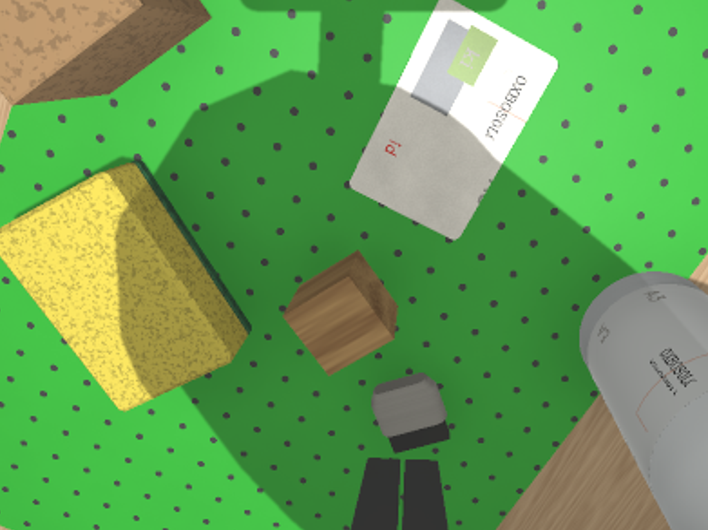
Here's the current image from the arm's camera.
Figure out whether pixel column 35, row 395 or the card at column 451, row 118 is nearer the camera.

The card at column 451, row 118.

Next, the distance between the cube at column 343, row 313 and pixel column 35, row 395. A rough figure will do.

17 centimeters.

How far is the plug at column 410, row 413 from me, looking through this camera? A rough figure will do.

27 centimeters.

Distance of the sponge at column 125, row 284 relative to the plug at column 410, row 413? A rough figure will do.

14 centimeters.

